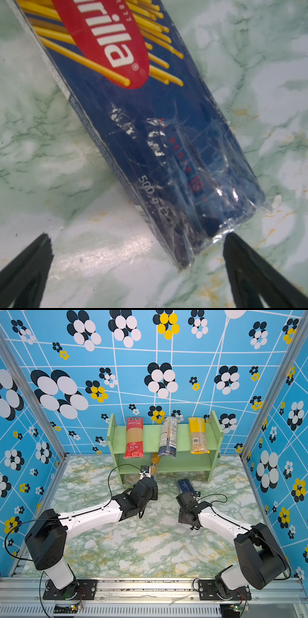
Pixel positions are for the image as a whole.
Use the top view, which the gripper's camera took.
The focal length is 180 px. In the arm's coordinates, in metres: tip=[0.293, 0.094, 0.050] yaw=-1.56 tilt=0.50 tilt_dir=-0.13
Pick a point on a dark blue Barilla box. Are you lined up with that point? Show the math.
Dark blue Barilla box: at (115, 91)
Where the gripper would land: (130, 214)
Error right in the picture ≈ -0.010 m
Error up in the picture ≈ 0.071 m
Picture right, in the arm's axes = (cos(yaw), sin(yaw)) = (cos(-1.56), sin(-1.56)) = (0.011, -1.000)
Picture up, in the arm's axes = (-sin(yaw), cos(yaw)) = (1.000, 0.011)
Move = error right × picture right + error up × picture up = -0.010 × (0.011, -1.000) + 0.071 × (1.000, 0.011) = (0.071, 0.011) m
New position = tip + move = (0.293, 0.094) + (0.071, 0.011) = (0.364, 0.105) m
Length of the move = √(0.071² + 0.011²) = 0.072 m
Lined up (within 0.02 m)? 0.072 ≥ 0.02, so no
